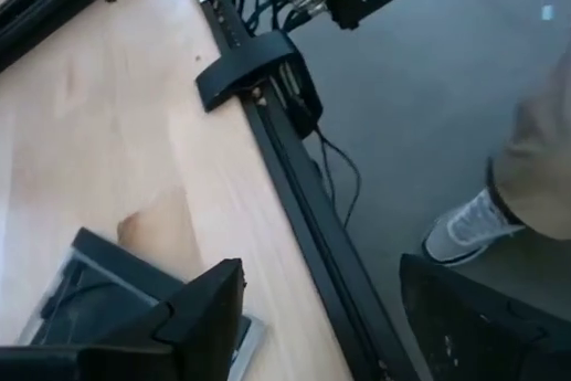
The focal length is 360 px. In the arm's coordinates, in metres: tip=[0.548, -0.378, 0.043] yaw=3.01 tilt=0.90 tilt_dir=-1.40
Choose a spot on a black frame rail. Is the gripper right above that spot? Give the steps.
Black frame rail: pixel (384, 373)
Going straight down, the gripper lands at: (337, 285)
Error right in the image: about 0.013 m
Error up in the image: about -0.029 m
Image right, in the arm's axes = (cos(yaw), sin(yaw)) = (cos(3.01), sin(3.01)) = (-0.991, 0.131)
Image up, in the arm's axes = (-sin(yaw), cos(yaw)) = (-0.131, -0.991)
Move = error right * image right + error up * image up = 0.013 * (-0.991, 0.131) + (-0.029) * (-0.131, -0.991) = (-0.009, 0.030) m
Goal = tip + move = (0.548, -0.378) + (-0.009, 0.030) = (0.539, -0.348) m
Distance to move = sqrt((-0.009)^2 + 0.030^2) = 0.031 m
Lined up (within 0.02 m)? 0.031 >= 0.02, so no
